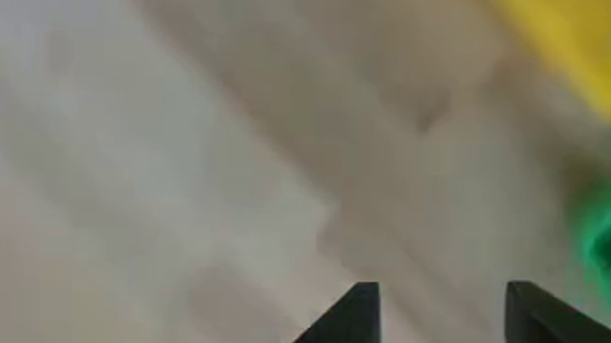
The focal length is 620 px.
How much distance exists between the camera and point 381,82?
0.233 m

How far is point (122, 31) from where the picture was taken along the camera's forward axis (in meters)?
0.234

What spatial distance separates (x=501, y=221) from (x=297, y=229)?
8.0 centimetres

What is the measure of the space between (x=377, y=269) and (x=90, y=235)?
109mm

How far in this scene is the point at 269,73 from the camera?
23.4 cm

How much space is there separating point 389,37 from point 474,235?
0.272ft

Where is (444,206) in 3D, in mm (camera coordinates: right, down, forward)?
(55, 14, 238)

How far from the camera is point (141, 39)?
0.234 metres

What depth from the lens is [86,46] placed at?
23.6 centimetres

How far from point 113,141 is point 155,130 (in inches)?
0.62

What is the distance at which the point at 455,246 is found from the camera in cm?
24.0

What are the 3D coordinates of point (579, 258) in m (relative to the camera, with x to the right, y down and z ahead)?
(0.112, 0.035, 0.238)

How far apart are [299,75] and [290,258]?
0.228 ft

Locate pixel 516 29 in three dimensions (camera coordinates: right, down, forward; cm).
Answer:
(7.9, -5.3, 22.8)

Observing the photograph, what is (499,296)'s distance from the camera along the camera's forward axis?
24.2cm

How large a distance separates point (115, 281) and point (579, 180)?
185mm

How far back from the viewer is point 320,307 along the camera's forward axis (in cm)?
24.6

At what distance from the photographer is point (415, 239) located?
240 mm
